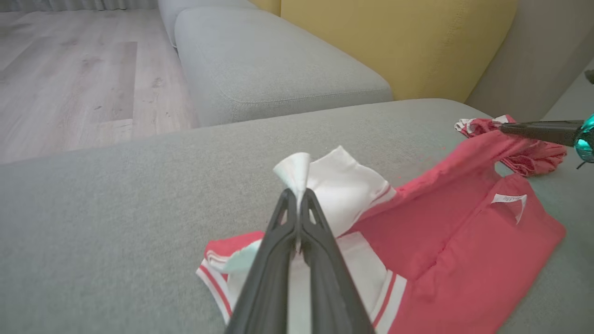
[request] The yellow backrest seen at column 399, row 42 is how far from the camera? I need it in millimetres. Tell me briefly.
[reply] Roughly 706 mm from the viewpoint.
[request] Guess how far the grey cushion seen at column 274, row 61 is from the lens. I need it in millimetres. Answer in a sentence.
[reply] The grey cushion seen at column 274, row 61 sits about 644 mm away.
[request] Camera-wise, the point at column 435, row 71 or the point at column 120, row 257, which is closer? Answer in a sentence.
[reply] Pretty sure it's the point at column 120, row 257.
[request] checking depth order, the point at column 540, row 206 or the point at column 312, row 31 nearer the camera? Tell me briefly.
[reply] Should be the point at column 540, row 206.
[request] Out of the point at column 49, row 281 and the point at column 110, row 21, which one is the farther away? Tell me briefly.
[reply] Farther: the point at column 110, row 21
